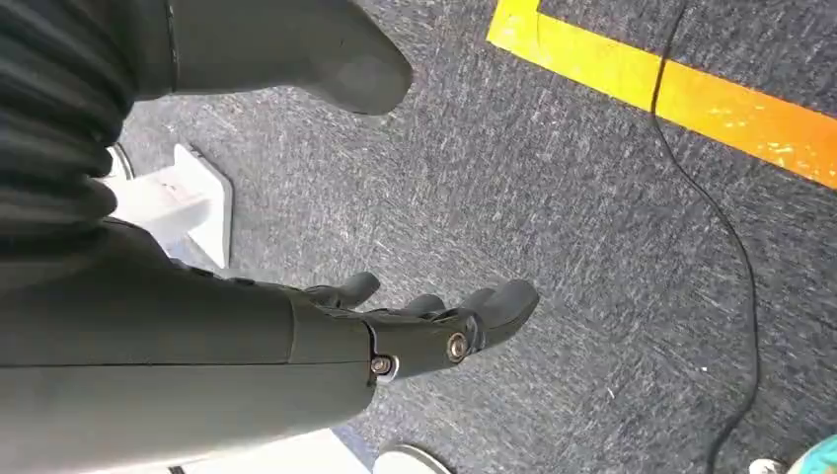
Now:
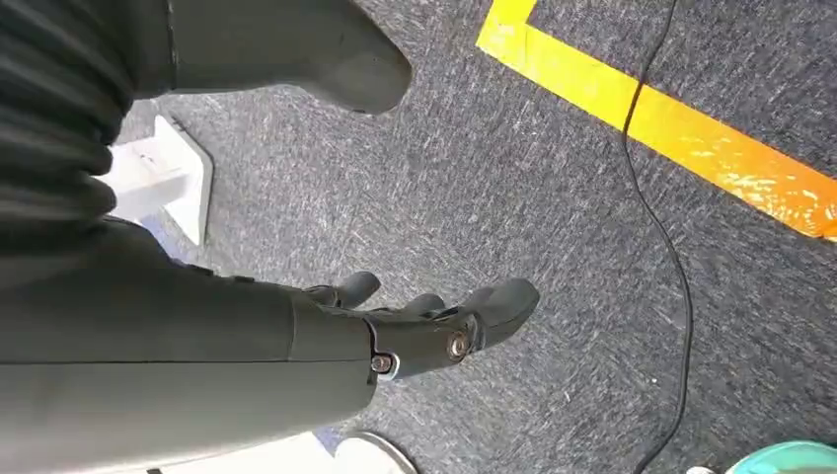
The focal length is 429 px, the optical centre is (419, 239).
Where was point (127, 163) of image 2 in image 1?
[149, 191]
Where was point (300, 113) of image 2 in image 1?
[315, 127]
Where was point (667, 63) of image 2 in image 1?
[689, 35]
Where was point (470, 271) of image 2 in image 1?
[498, 270]
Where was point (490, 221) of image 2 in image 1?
[514, 217]
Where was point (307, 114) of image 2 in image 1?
[321, 127]
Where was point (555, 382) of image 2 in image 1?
[596, 379]
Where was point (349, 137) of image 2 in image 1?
[365, 146]
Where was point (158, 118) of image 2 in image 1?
[177, 146]
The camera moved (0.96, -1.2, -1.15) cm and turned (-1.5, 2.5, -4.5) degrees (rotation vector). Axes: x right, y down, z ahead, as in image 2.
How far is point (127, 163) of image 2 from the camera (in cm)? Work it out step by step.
In image 1: (149, 191)
Lens distortion: small
Without the rotation = (149, 191) rotated by (1.5, -2.5, 4.5) degrees = (126, 156)
Shift in y = 156 − 163 = -7 px, too small to triangulate
Depth ≈ 103.7 cm
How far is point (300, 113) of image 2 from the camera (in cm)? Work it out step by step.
In image 1: (315, 127)
Lens distortion: small
Without the rotation = (315, 127) rotated by (1.5, -2.5, 4.5) degrees = (304, 105)
Shift in y = 105 − 113 = -8 px, too small to triangulate
Depth ≈ 83.3 cm
